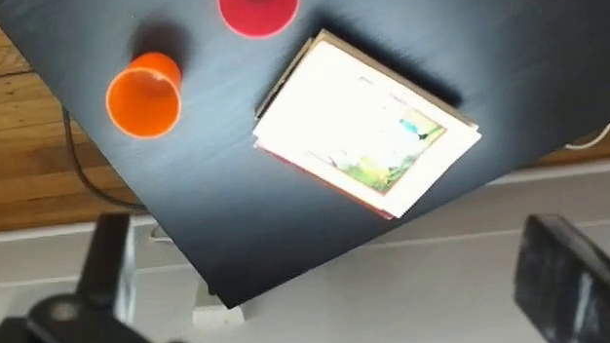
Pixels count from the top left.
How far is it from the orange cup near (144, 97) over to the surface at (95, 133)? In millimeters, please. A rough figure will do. Approx. 98mm.
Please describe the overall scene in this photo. A dark tabletop is seen from above at an angle, holding an orange cup, a red-pink round item cut off by the top edge, and a small stack of books with an illustrated cover on top. Wooden flooring and a pale wall with a baseboard show beyond the table. Blurry dark gripper parts appear at the lower left and right.
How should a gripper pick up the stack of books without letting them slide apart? Grip the whole stack firmly across its thickness and keep it level while lifting.
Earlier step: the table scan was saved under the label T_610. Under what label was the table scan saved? T_610
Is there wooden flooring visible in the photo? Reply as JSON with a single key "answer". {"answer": "yes"}
